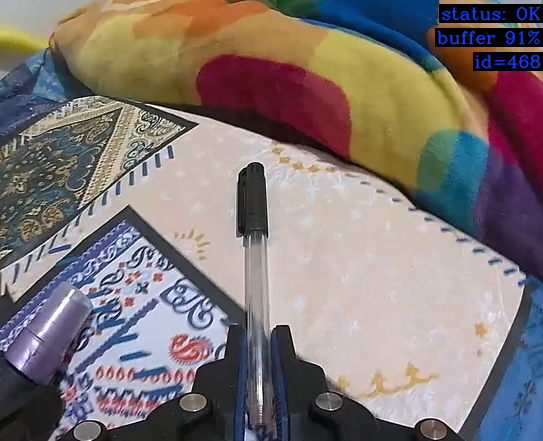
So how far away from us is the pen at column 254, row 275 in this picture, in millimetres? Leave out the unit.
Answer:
142
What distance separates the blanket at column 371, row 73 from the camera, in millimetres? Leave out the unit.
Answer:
223
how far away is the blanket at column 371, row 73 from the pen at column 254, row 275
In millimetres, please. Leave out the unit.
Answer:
175
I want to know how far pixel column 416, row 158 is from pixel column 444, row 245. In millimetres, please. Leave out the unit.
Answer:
80
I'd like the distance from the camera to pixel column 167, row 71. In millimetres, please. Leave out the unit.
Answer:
277
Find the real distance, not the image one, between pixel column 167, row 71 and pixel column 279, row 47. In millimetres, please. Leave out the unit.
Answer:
107
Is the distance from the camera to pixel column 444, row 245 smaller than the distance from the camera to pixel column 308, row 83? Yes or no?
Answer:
Yes
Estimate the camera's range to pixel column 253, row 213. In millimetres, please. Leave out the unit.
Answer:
159
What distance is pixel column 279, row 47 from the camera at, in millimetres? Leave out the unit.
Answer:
240
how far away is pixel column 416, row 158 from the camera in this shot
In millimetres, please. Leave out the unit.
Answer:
208
